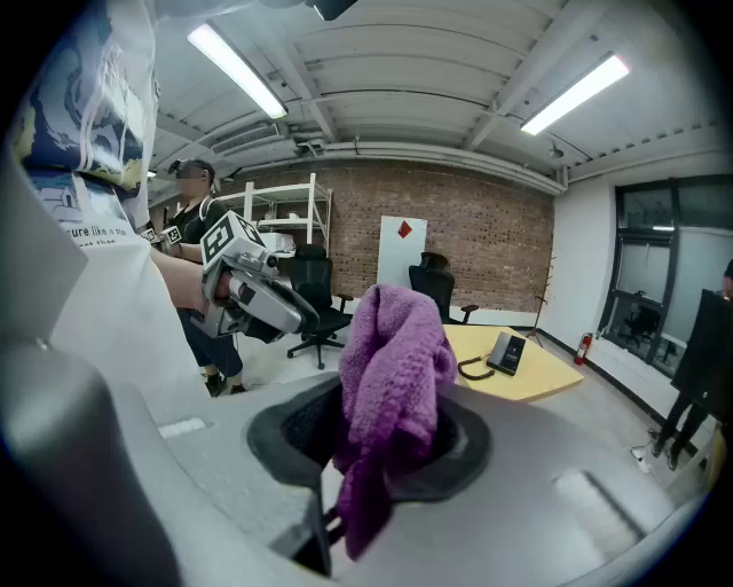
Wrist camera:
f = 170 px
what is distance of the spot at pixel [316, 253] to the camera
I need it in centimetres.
173.7cm
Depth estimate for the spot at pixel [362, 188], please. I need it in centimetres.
224.1cm
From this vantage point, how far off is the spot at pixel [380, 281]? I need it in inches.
75.0in
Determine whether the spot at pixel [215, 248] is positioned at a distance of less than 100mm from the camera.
no
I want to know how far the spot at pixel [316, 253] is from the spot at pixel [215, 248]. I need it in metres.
1.640m
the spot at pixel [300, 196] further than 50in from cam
yes
